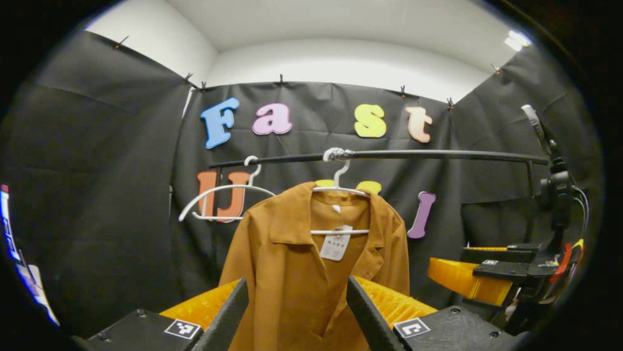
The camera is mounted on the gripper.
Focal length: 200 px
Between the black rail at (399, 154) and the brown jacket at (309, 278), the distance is 0.31 m.
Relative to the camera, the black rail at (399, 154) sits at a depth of 0.33 m.
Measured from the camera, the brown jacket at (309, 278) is 0.33 m away.
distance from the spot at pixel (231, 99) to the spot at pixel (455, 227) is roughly 1.48 m
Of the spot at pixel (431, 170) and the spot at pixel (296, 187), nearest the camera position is the spot at pixel (296, 187).
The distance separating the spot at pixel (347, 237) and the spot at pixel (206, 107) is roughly 1.16 m.
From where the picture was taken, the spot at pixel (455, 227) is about 0.80 m away.
